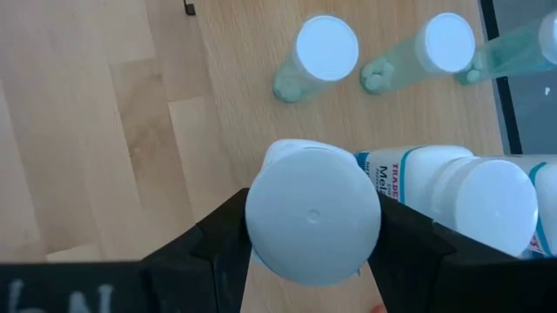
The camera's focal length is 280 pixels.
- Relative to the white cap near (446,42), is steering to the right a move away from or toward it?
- Toward
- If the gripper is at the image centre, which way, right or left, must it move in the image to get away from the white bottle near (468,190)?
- Left
